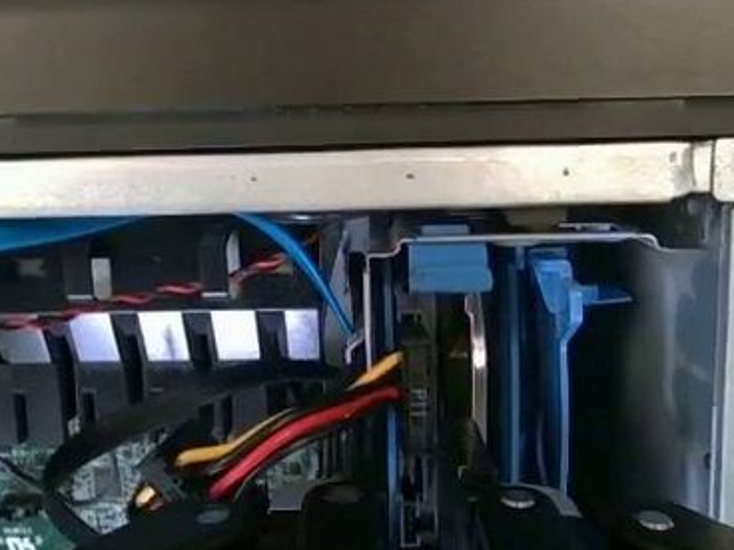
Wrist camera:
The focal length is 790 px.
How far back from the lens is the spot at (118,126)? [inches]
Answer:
Estimated at 5.5 inches.
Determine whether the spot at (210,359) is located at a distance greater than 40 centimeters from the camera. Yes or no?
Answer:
No
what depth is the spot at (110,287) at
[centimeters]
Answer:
The camera is 21.1 centimeters from the spot at (110,287).
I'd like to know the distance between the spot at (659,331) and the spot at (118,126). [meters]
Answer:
About 0.134 meters apart.
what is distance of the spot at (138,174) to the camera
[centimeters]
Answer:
14.1 centimeters or so.
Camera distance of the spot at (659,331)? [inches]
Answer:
Depth: 7.6 inches.
